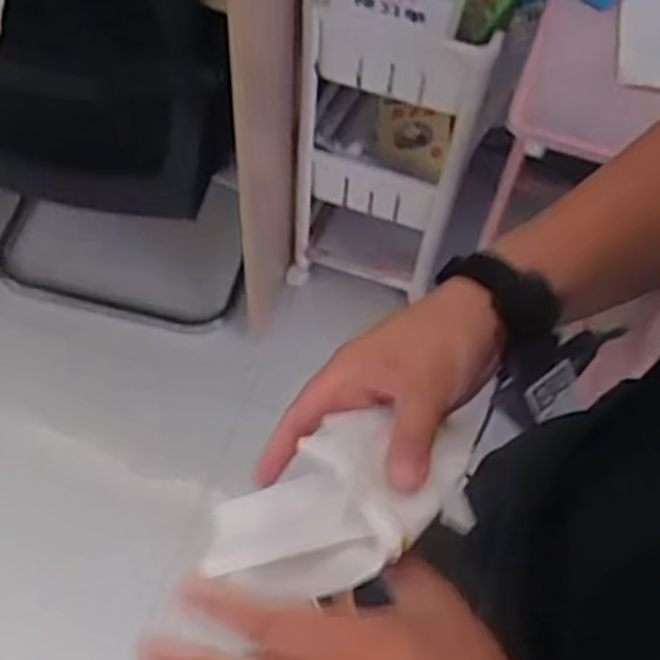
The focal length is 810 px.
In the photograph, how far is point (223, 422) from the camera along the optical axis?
5.857ft

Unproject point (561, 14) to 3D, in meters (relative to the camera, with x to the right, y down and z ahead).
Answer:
(0.307, -0.418, 1.094)

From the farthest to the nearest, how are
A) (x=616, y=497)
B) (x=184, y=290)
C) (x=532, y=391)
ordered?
(x=184, y=290) > (x=616, y=497) > (x=532, y=391)

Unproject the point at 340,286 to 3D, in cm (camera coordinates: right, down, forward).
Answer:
(2.1, -9.2, 171.6)

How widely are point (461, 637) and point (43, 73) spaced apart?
1.025 metres

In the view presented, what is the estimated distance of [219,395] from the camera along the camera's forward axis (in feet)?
5.795

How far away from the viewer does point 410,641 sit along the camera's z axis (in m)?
0.386

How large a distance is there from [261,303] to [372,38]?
674 millimetres

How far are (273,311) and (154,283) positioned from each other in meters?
0.257

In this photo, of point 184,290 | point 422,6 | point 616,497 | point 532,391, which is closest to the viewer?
point 532,391

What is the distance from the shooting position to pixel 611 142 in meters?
0.993

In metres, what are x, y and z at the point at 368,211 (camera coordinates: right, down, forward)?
(0.071, -0.219, 1.515)

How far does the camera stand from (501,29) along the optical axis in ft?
3.724

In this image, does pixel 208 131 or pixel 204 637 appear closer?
pixel 204 637

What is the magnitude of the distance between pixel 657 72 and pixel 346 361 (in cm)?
75.9

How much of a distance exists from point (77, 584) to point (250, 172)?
0.881 meters

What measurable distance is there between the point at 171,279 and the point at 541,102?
3.072ft

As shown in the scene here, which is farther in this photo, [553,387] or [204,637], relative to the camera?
[553,387]

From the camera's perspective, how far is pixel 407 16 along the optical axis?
3.660ft

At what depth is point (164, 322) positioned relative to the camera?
168.8cm

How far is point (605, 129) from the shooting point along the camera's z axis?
0.992 metres

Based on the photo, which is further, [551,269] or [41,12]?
[41,12]

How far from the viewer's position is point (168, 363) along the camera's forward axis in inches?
67.53
